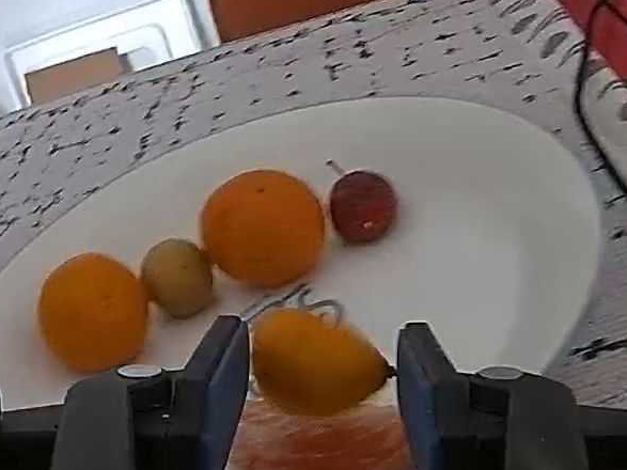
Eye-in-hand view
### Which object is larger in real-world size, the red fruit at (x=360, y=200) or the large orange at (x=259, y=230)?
the large orange

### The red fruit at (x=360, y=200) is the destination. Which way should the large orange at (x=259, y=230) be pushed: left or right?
right

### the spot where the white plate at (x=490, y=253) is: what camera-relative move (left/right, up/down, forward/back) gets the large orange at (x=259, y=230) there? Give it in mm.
right: 72mm, down: 6mm and back: 19mm

